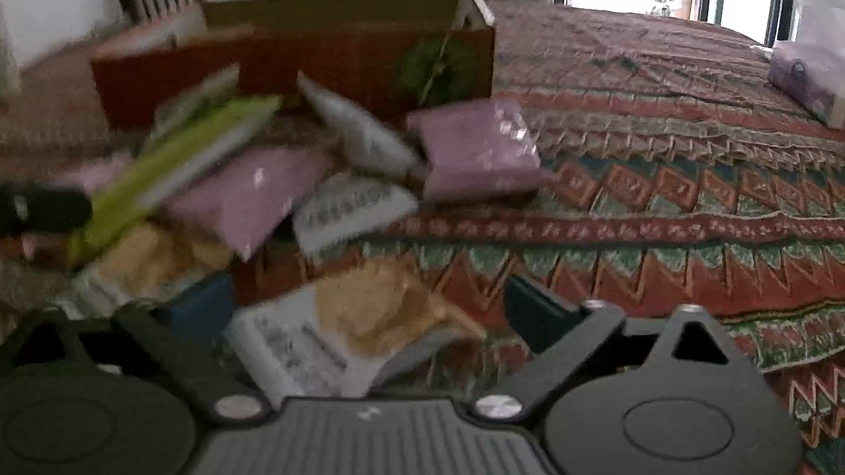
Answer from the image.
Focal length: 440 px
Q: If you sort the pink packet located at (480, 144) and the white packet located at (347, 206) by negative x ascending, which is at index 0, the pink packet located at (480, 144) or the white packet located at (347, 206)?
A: The pink packet.
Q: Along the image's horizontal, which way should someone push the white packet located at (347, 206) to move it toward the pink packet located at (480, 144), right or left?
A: Right.
